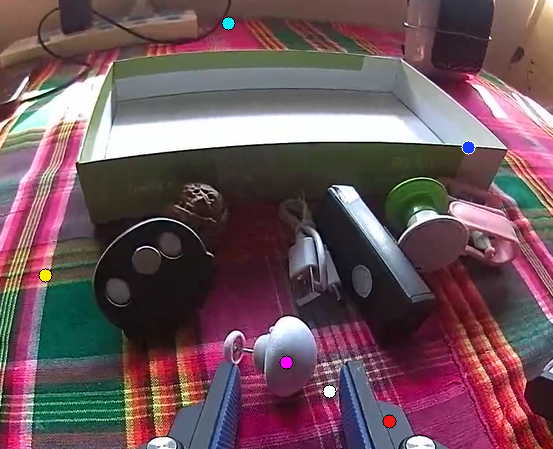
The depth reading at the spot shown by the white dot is 12 cm.
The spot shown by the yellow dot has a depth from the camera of 15 cm.
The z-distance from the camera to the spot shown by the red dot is 8 cm.
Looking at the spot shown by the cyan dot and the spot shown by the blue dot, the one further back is the spot shown by the cyan dot.
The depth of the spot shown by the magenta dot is 11 cm.
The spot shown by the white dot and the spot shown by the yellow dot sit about 13 cm from each other.
